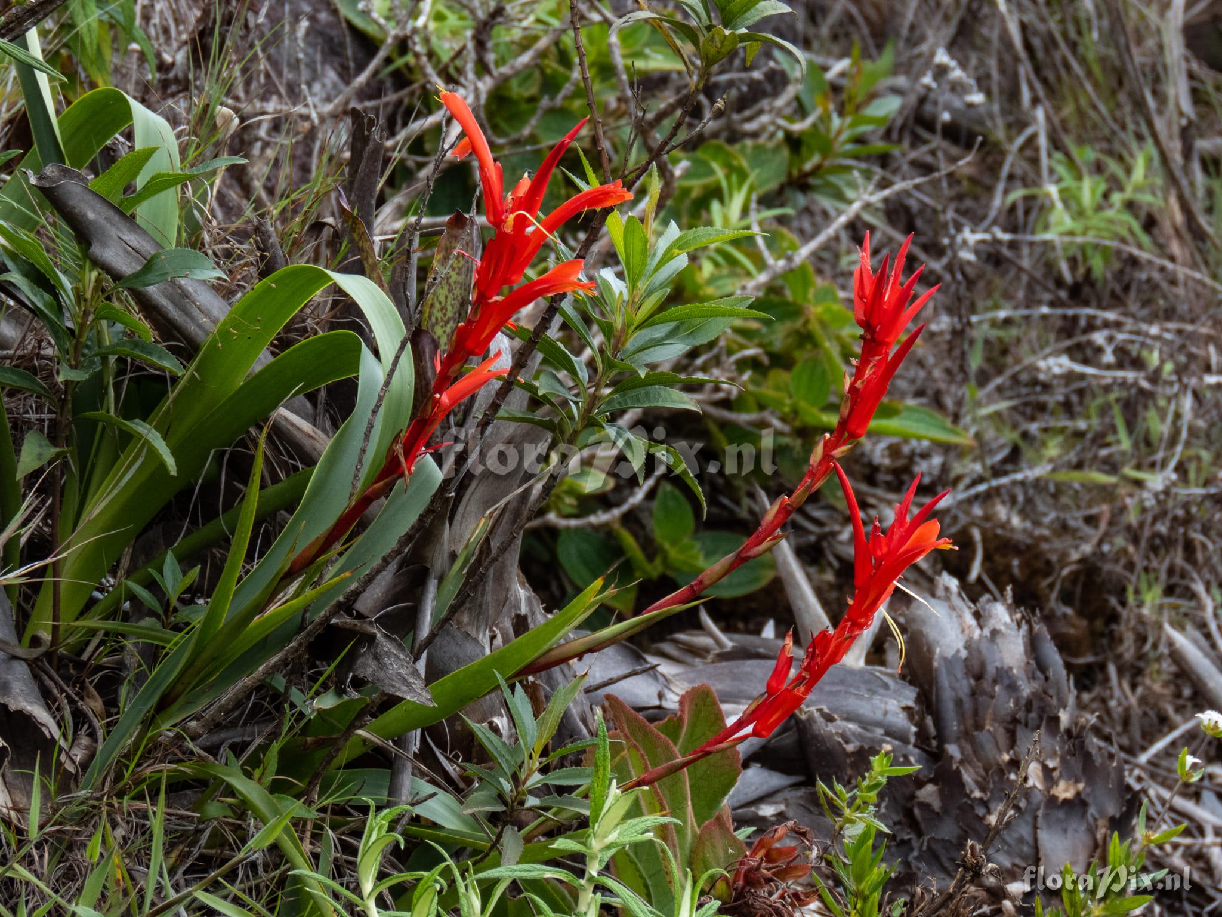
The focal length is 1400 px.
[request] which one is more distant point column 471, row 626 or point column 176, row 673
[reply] point column 471, row 626
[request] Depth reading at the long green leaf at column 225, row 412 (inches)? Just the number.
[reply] 26.6
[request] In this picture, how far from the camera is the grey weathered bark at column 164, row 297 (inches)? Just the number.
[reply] 26.9
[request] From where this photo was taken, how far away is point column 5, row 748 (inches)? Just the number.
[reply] 24.6
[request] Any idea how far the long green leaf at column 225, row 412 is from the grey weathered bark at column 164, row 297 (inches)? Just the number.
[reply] 2.6
